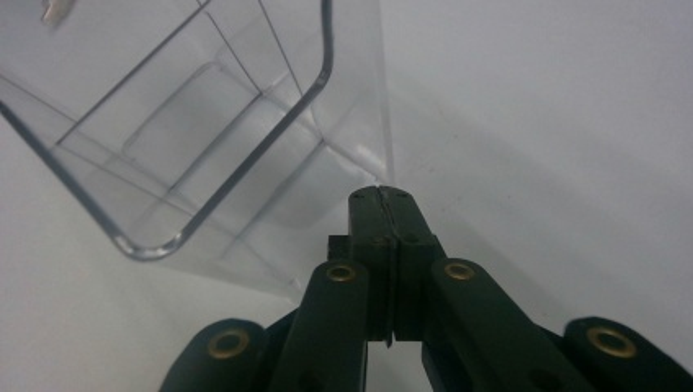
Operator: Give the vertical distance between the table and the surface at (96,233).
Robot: Its height is 0.0 cm.
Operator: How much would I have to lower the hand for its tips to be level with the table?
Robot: The drop is 2.7 cm.
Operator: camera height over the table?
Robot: It's 13.3 cm up.
